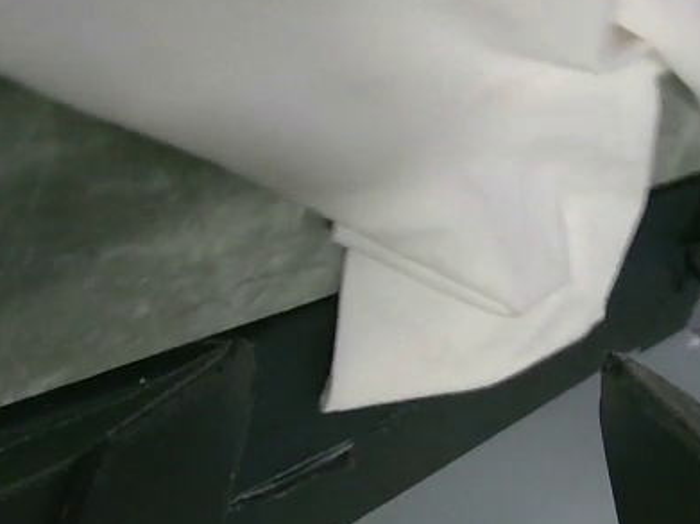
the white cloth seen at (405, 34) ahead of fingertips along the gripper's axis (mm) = 108
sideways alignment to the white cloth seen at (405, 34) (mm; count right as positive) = -9
